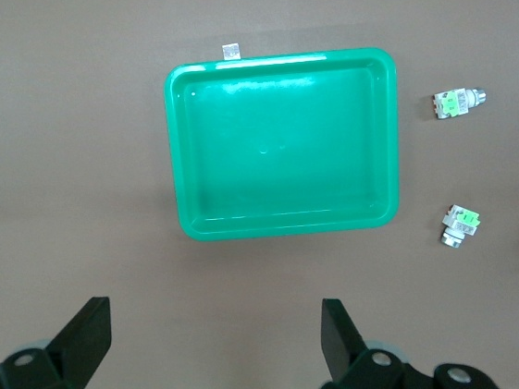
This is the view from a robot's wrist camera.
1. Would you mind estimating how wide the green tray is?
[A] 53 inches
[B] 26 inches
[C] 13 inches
[C] 13 inches
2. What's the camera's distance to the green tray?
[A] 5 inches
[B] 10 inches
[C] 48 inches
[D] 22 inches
[D] 22 inches
